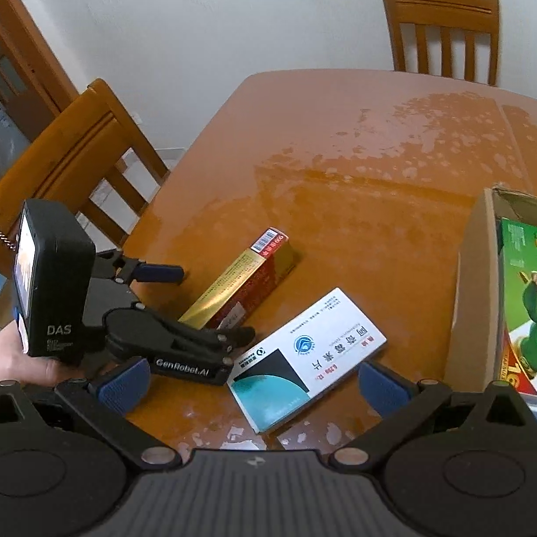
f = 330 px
<question>If the photo were mistakenly rotated 180 degrees and then flipped top-to-bottom, which side of centre would the carton near (470, 300) be on, left or right?</question>
<answer>left</answer>
<question>Would you need to subtract from the carton near (470, 300)'s x-coordinate to reach the centre's x?</question>
<answer>yes</answer>
